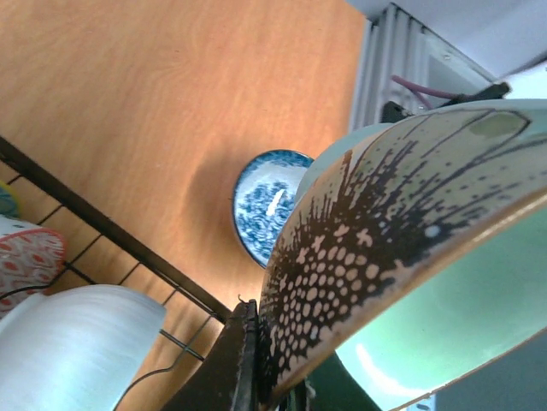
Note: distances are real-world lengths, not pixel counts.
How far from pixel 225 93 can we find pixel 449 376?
322mm

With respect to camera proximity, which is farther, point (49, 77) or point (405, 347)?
point (49, 77)

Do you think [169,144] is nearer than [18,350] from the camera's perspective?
No

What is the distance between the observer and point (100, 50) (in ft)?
1.041

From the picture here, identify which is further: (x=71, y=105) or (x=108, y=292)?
(x=71, y=105)

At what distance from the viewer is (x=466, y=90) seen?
59.2 cm

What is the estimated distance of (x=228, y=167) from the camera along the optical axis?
1.122 feet

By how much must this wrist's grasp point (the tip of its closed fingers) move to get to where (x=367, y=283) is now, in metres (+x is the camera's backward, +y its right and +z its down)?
(0.048, 0.013, -0.022)

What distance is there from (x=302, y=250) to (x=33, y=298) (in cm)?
17.9

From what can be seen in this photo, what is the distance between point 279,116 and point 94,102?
19.3 centimetres

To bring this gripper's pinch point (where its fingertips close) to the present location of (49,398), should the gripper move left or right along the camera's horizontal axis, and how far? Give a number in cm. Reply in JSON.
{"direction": "left", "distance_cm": 9.3}

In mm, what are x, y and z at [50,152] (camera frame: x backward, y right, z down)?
(-274, -182, -41)

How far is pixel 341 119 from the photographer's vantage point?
0.433 metres

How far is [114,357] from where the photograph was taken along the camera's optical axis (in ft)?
0.502

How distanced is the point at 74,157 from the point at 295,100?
0.812 ft

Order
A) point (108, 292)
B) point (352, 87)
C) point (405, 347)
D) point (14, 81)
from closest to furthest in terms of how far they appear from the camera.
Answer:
point (405, 347)
point (108, 292)
point (14, 81)
point (352, 87)

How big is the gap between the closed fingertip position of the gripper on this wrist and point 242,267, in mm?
227

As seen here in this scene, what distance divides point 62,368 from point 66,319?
0.92 inches

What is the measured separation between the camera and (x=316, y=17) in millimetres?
468

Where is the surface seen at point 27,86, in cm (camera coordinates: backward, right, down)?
(-28.1, -20.6, -9.8)

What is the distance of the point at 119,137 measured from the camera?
0.302 m

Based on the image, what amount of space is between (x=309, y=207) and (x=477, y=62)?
721mm

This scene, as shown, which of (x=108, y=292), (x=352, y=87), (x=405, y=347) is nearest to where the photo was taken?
(x=405, y=347)

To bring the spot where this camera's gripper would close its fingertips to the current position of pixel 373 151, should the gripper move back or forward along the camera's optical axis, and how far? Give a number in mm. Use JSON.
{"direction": "back", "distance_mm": 27}

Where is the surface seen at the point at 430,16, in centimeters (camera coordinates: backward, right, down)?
(-56.9, 27.4, -32.0)

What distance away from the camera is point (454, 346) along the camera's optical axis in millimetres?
137

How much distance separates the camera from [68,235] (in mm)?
263
